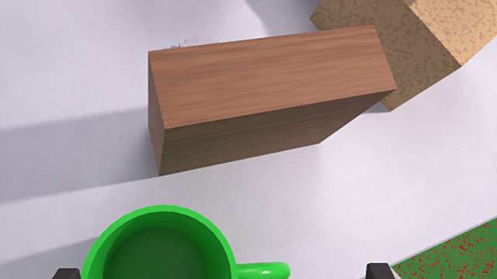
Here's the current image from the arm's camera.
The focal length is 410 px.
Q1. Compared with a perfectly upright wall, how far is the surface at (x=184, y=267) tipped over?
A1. 90 deg.

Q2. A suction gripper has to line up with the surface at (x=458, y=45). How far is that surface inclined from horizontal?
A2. 0 deg.

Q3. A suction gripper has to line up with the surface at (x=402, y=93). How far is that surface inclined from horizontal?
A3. 90 deg.

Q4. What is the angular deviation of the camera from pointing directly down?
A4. 22 deg.

